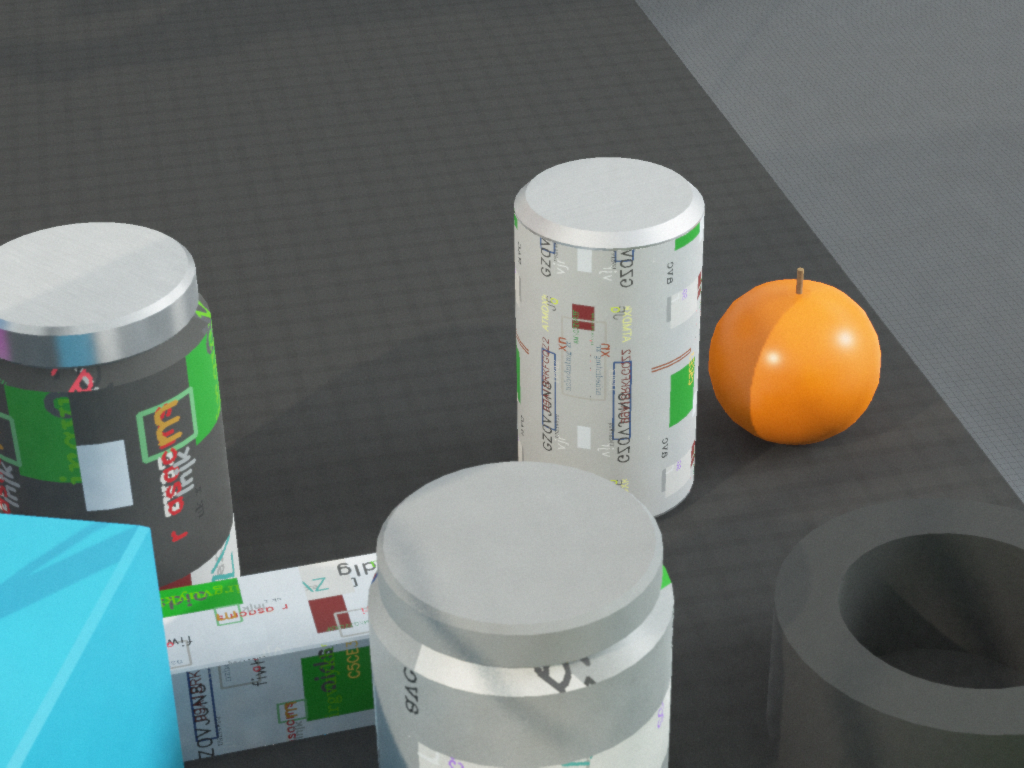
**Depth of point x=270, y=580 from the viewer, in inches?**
24.7

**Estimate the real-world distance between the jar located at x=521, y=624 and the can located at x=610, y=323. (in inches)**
6.9

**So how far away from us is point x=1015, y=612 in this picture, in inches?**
24.8

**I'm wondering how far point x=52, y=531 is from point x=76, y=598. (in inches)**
1.2

